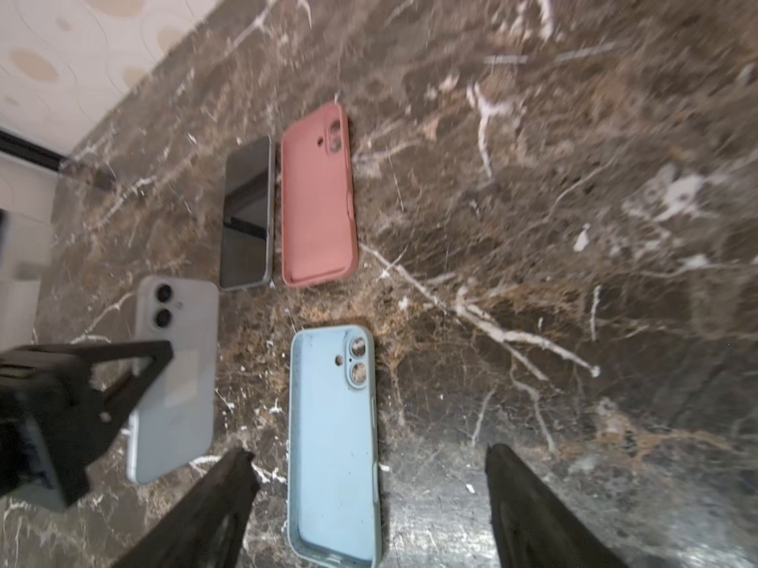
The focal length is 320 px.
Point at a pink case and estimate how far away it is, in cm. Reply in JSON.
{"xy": [320, 253], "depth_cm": 27.3}
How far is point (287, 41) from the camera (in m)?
0.354
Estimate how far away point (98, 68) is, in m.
0.558
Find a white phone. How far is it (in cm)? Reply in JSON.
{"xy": [171, 419], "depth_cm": 25.6}
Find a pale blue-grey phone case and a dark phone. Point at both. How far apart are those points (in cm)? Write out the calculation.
Pale blue-grey phone case: at (332, 492), depth ~ 22.8 cm
Dark phone: at (247, 245), depth ~ 31.4 cm
Difference across the image ~ 19.8 cm
Depth difference = 31.4 - 22.8 = 8.6 cm
Total distance = sqrt(difference across the image**2 + depth difference**2) = sqrt(19.8**2 + 8.6**2) = 21.6 cm
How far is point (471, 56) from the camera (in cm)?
23.6
